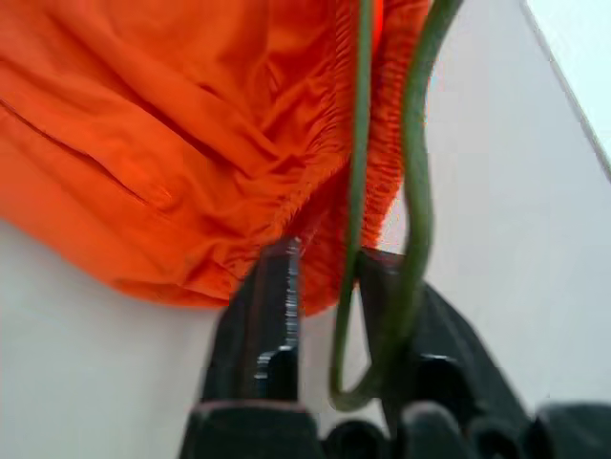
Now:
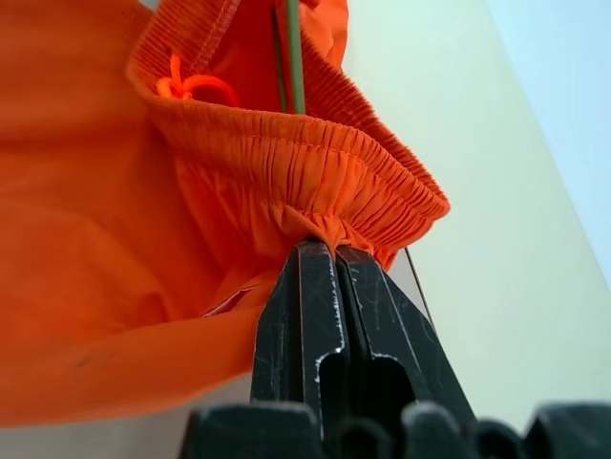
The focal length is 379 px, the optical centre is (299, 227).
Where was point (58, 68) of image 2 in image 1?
out of view
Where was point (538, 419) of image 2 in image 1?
on the gripper
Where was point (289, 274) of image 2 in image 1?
on the gripper
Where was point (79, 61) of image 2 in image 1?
out of view
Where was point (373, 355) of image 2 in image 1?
on the gripper
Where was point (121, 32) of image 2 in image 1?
out of view
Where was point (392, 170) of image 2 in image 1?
moved
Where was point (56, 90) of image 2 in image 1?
out of view
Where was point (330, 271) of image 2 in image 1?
on the gripper
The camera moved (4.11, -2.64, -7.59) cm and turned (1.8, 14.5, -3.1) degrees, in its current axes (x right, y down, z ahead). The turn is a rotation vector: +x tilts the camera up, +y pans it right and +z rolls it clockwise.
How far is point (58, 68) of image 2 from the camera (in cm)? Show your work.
In image 1: out of view, so can't triangulate
Depth by eye ≈ 18.3 cm
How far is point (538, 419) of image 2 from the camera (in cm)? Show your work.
In image 1: it moves with the camera, so can't triangulate
Depth by eye ≈ 4.8 cm
